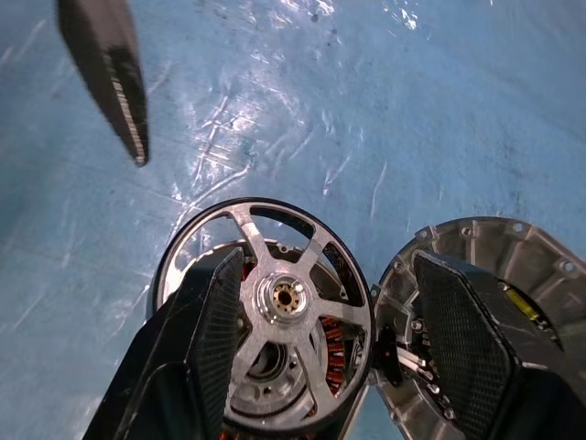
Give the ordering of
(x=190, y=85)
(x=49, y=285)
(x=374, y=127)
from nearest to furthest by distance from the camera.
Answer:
(x=49, y=285) → (x=190, y=85) → (x=374, y=127)

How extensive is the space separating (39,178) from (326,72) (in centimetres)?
18.9

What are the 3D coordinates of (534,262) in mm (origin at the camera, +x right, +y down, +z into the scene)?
(81, 13, 116)

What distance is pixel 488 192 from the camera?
0.28 m

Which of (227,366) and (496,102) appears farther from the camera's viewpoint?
(496,102)

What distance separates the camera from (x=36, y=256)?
0.514ft

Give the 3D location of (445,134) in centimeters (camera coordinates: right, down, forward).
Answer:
(12.4, -6.8, 28.1)

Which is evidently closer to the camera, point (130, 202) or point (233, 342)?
point (233, 342)

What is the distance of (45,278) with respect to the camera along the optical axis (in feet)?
0.51

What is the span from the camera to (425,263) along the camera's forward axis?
0.320ft

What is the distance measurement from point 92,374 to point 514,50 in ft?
1.48

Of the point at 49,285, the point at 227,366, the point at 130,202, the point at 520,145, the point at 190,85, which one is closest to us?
the point at 227,366

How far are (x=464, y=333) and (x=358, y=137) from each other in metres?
0.19

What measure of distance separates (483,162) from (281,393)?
0.25m

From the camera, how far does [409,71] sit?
0.963ft

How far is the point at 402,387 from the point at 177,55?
21.3cm

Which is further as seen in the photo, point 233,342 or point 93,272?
point 93,272

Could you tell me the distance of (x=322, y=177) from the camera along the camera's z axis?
223 mm

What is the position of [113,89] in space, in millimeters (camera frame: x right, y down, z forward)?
(-44, -34, 92)

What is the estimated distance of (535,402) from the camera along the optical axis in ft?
0.20

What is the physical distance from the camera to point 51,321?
0.15 m

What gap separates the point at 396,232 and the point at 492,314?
162 millimetres

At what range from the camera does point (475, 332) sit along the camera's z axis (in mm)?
72
